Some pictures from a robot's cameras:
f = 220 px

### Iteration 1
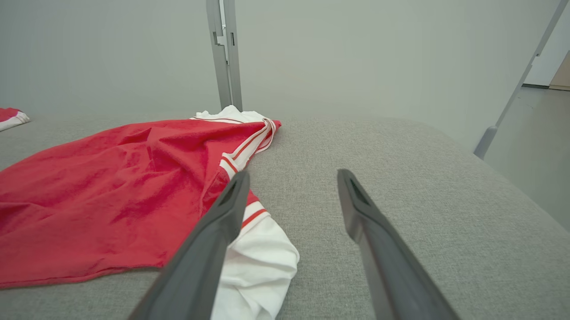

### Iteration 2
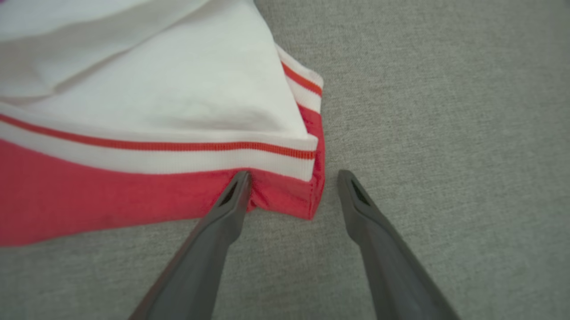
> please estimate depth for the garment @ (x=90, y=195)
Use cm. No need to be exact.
9
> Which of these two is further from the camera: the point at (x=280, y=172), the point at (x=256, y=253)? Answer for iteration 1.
point at (x=280, y=172)
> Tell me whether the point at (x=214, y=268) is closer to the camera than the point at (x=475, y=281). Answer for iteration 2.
Yes
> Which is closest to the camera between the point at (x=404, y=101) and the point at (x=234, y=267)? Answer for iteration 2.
point at (x=234, y=267)
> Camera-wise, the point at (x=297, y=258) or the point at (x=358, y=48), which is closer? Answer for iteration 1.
point at (x=297, y=258)
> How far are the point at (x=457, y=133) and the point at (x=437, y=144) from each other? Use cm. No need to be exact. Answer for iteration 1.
59
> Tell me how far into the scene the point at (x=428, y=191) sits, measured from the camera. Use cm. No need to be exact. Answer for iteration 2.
11
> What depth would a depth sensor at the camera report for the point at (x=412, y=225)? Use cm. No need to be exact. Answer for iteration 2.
10
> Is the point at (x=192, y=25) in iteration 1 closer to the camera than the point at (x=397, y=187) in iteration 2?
No
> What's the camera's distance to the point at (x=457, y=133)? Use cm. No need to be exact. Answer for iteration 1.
84
